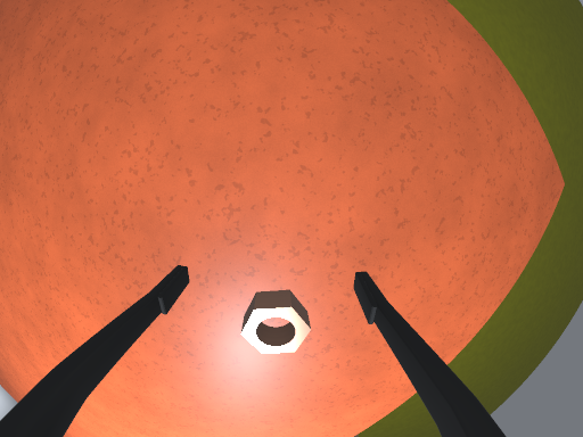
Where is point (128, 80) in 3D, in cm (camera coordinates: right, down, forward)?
(-10.5, -8.9, 11.7)

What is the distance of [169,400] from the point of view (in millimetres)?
189

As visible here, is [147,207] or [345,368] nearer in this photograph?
[147,207]

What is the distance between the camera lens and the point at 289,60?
0.403 ft

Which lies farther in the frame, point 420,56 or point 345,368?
point 345,368

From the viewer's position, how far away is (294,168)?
5.48 inches

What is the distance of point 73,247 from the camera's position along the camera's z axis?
14.2 centimetres

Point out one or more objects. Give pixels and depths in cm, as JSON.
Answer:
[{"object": "nut", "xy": [276, 335], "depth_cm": 15.8}]

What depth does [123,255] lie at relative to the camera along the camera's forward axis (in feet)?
0.48

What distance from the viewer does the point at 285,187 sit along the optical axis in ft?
0.47

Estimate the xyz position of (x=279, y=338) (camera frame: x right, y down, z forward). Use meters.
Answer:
(-0.008, 0.081, 0.154)

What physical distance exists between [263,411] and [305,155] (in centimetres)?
24.0

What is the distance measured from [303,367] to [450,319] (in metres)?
0.14

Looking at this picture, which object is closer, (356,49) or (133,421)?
(356,49)

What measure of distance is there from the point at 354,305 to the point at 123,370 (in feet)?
0.77

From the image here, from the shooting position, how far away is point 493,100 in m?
0.13

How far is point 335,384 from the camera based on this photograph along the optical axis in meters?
0.19

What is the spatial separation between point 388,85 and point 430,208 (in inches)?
3.37
